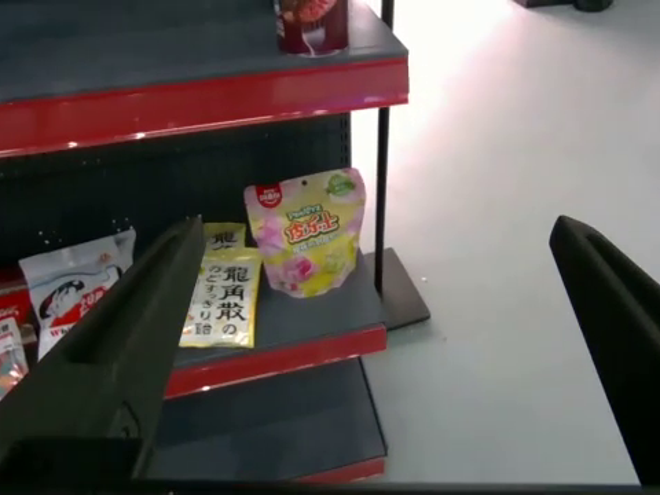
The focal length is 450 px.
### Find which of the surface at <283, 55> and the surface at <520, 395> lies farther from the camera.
surface at <520, 395>

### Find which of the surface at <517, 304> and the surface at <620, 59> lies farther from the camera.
surface at <620, 59>

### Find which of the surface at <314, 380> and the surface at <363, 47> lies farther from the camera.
surface at <314, 380>

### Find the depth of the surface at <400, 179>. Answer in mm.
1786

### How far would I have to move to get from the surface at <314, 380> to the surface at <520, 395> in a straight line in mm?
544

